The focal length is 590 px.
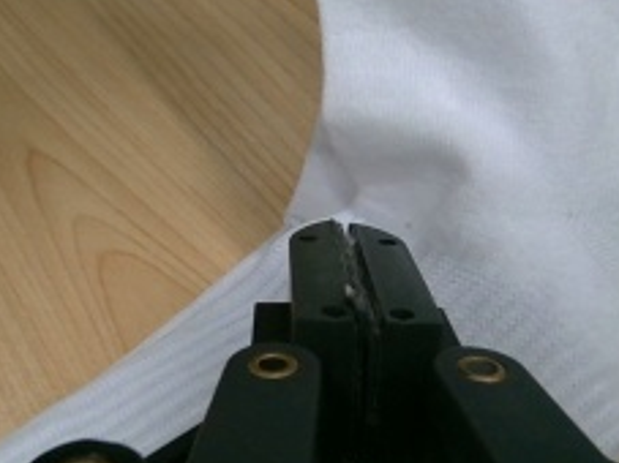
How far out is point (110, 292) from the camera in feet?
0.50

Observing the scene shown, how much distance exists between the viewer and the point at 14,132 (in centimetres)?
18.3

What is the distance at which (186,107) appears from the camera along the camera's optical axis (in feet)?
0.63

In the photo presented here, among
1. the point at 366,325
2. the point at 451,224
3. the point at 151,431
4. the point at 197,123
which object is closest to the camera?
the point at 366,325

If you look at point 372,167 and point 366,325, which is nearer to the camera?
point 366,325

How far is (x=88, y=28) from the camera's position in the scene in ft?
0.70

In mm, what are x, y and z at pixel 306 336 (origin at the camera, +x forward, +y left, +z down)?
(79, 0, 14)

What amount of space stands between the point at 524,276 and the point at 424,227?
26mm

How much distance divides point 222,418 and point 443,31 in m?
0.11

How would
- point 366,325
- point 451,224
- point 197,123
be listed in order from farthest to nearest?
point 197,123, point 451,224, point 366,325

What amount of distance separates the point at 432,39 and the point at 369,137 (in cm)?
2.5

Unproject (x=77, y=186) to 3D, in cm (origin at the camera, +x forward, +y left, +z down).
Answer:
(17.2, 6.8, -1.3)

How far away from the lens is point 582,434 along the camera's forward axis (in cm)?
6.1

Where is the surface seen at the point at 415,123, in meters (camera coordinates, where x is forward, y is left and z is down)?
(0.136, -0.024, -0.024)

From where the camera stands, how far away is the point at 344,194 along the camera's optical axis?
0.16m

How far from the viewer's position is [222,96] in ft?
0.65

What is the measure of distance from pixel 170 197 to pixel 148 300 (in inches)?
1.34

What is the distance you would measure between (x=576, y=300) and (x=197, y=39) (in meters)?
0.15

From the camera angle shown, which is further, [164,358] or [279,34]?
[279,34]

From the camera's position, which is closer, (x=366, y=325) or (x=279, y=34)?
(x=366, y=325)

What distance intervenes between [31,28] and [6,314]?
116mm

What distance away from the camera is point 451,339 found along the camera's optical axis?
8.6 centimetres

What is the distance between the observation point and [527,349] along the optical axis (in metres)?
0.12
